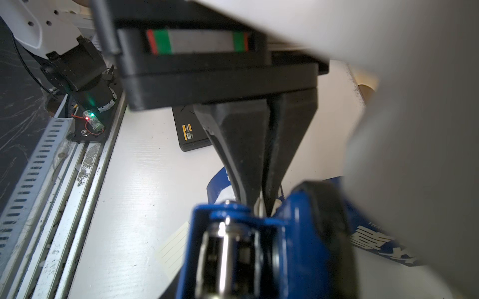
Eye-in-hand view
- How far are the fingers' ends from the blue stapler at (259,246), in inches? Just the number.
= 2.0
